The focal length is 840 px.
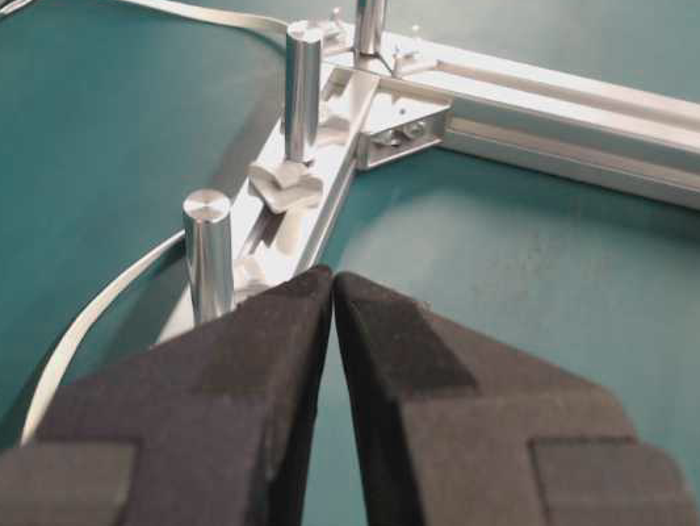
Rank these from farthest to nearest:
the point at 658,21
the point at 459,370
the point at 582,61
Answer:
1. the point at 658,21
2. the point at 582,61
3. the point at 459,370

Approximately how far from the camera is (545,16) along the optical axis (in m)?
0.423

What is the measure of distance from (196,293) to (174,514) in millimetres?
137

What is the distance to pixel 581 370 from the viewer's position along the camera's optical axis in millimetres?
281

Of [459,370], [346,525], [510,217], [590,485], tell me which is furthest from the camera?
[510,217]

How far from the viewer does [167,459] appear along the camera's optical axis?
0.294 feet

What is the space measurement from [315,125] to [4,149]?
0.132 metres

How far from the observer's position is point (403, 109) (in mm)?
326

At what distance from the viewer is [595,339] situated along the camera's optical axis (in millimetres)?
290

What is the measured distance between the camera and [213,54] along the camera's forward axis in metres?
0.377

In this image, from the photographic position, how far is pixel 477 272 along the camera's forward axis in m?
0.305

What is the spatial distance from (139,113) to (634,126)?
7.79 inches

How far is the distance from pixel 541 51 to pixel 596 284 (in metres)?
0.145

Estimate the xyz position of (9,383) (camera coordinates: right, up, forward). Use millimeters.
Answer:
(-106, -37, 255)

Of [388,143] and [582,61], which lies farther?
[582,61]

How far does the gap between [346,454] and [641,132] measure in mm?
169

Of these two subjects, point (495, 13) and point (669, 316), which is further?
point (495, 13)

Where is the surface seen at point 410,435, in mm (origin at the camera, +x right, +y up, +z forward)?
(6, -18, 90)

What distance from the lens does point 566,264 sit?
0.312 metres

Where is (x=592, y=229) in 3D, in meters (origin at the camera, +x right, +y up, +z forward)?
(0.093, 0.013, 0.325)

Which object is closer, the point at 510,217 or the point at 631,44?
the point at 510,217

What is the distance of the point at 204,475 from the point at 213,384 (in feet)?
0.050

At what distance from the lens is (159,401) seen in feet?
0.314
